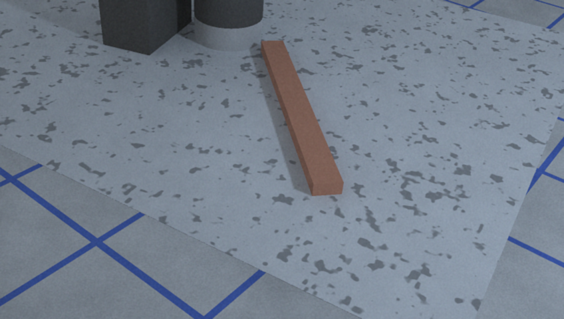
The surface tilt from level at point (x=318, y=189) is 90 degrees.
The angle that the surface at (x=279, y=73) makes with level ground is 0 degrees.
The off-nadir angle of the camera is 54 degrees.
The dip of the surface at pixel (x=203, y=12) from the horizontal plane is 90 degrees.
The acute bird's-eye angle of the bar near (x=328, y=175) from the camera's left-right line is 79 degrees.
